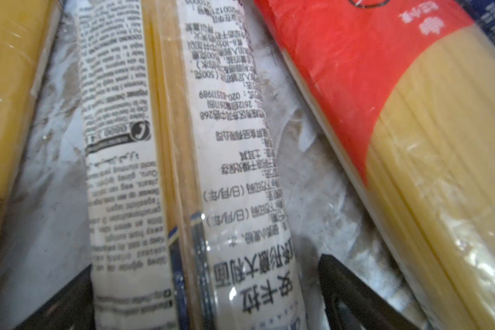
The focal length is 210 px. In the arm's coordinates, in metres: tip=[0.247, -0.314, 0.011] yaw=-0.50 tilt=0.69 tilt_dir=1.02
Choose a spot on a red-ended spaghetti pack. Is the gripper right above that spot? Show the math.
Red-ended spaghetti pack: pixel (414, 93)
Going straight down, the gripper lands at: (214, 272)
Gap right in the picture ~ 0.076 m
Gap up in the picture ~ 0.065 m
Picture right, in the arm's axes = (cos(yaw), sin(yaw)) = (cos(-0.50), sin(-0.50)) = (0.878, -0.479)
Picture up, in the arm's axes = (-sin(yaw), cos(yaw)) = (0.479, 0.878)
Move = gap right * picture right + gap up * picture up = 0.076 * (0.878, -0.479) + 0.065 * (0.479, 0.878) = (0.098, 0.021) m
New position = tip + move = (0.247, -0.314) + (0.098, 0.021) = (0.345, -0.293) m
Length of the move = sqrt(0.098**2 + 0.021**2) = 0.100 m
Lined up (within 0.02 m)? 0.100 >= 0.02, so no
